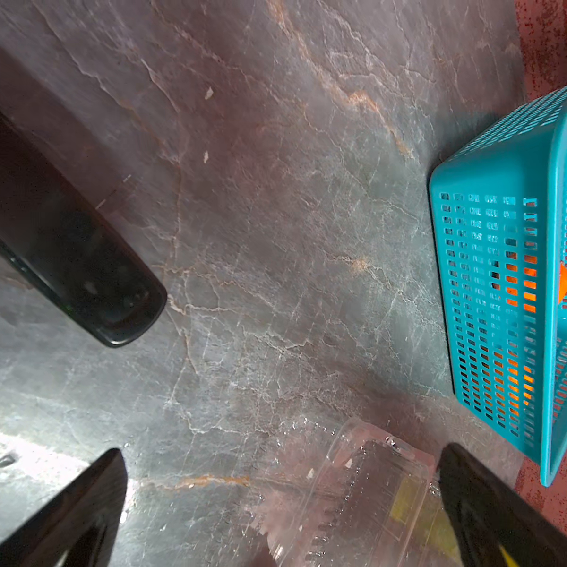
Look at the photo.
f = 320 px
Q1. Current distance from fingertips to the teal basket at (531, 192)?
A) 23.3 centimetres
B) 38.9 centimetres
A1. A

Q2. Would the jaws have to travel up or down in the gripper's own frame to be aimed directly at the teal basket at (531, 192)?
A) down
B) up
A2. B

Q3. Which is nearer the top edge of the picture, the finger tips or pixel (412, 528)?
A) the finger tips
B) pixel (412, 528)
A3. A

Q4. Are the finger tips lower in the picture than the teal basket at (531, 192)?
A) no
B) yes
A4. B

